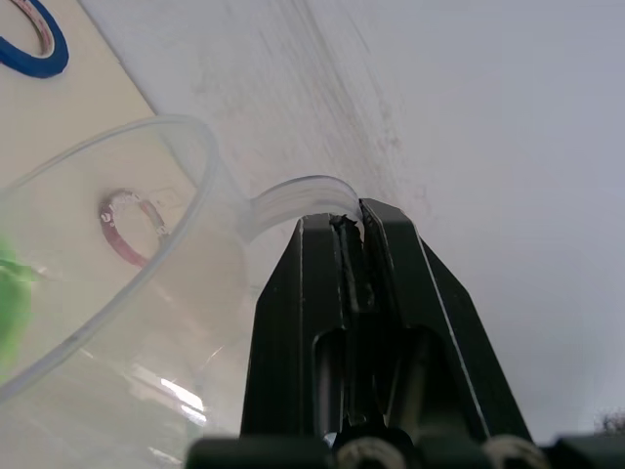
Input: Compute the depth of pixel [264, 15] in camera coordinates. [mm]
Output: 505 millimetres
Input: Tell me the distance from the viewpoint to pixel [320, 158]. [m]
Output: 0.605 metres
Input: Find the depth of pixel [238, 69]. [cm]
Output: 54.0 centimetres
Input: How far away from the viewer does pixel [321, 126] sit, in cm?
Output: 58.3 centimetres
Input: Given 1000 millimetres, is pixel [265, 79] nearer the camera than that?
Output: yes
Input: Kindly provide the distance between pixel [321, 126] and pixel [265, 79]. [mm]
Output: 107 millimetres
